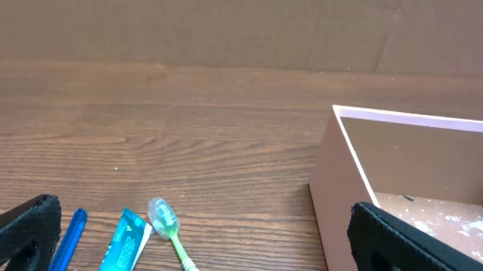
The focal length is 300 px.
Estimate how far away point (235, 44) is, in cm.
59.0
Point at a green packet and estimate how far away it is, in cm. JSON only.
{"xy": [133, 234], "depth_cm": 25.7}
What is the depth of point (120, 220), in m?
0.26
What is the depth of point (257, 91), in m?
0.53
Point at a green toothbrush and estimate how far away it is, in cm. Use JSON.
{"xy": [162, 216], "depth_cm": 26.8}
